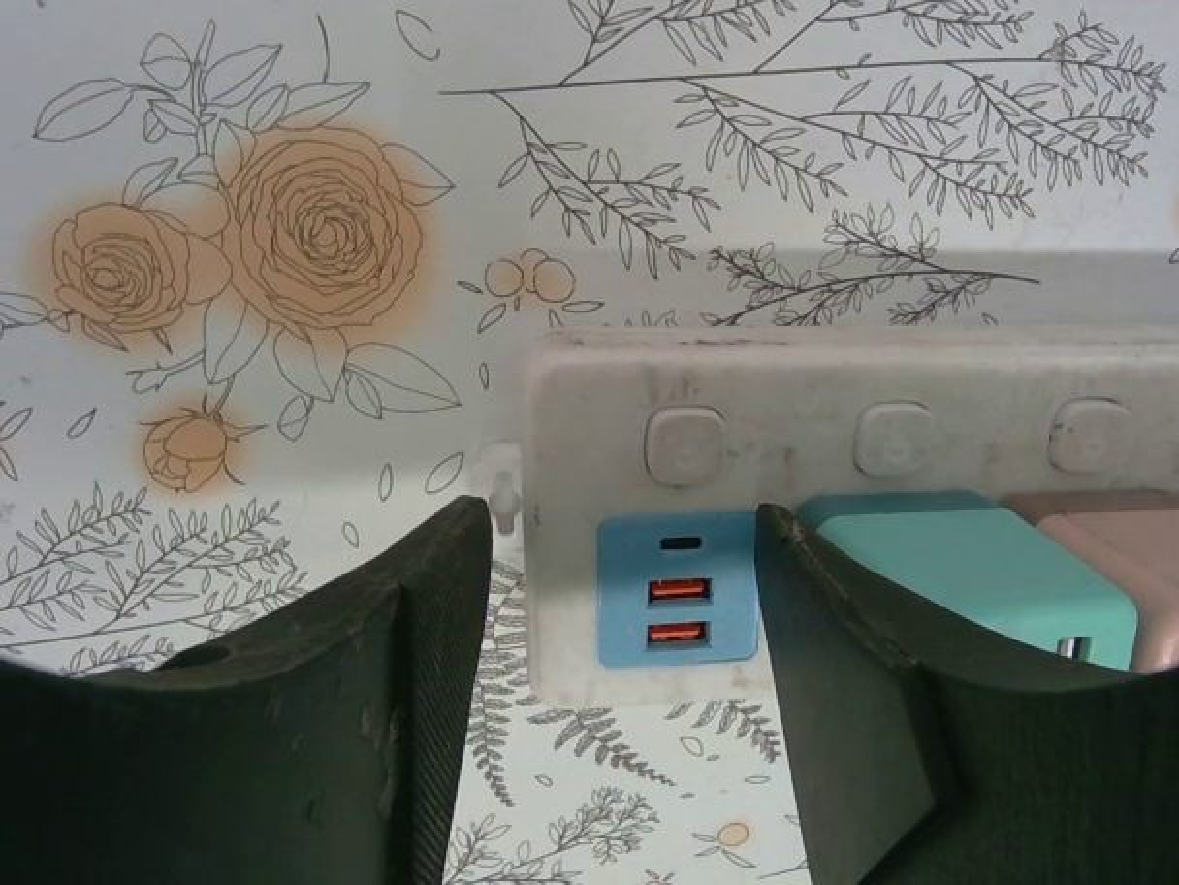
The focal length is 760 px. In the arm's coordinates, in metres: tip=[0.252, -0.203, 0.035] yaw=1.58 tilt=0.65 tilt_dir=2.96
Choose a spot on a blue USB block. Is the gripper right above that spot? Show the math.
Blue USB block: pixel (679, 589)
Going straight down, the gripper lands at: (619, 516)
Gap right in the picture ≈ 0.012 m
Gap up in the picture ≈ -0.016 m
Picture right, in the arm's axes = (cos(yaw), sin(yaw)) = (cos(1.58), sin(1.58)) = (-0.009, 1.000)
Picture up, in the arm's axes = (-sin(yaw), cos(yaw)) = (-1.000, -0.009)
Move = gap right × picture right + gap up × picture up = 0.012 × (-0.009, 1.000) + (-0.016) × (-1.000, -0.009) = (0.016, 0.012) m
New position = tip + move = (0.252, -0.203) + (0.016, 0.012) = (0.268, -0.191) m
Length of the move = √(0.016² + 0.012²) = 0.02000 m
Lined up (within 0.02 m)? 0.02000 ≥ 0.02, so no
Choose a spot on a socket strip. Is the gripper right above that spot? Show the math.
Socket strip: pixel (648, 420)
Going straight down, the gripper lands at: (619, 516)
Gap right in the picture ≈ 0.005 m
Gap up in the picture ≈ 0.020 m
Picture right, in the arm's axes = (cos(yaw), sin(yaw)) = (cos(1.58), sin(1.58)) = (-0.009, 1.000)
Picture up, in the arm's axes = (-sin(yaw), cos(yaw)) = (-1.000, -0.009)
Move = gap right × picture right + gap up × picture up = 0.005 × (-0.009, 1.000) + 0.020 × (-1.000, -0.009) = (-0.020, 0.005) m
New position = tip + move = (0.252, -0.203) + (-0.020, 0.005) = (0.232, -0.198) m
Length of the move = √((-0.020)² + 0.005²) = 0.021 m
Lined up (within 0.02 m)? 0.021 ≥ 0.02, so no
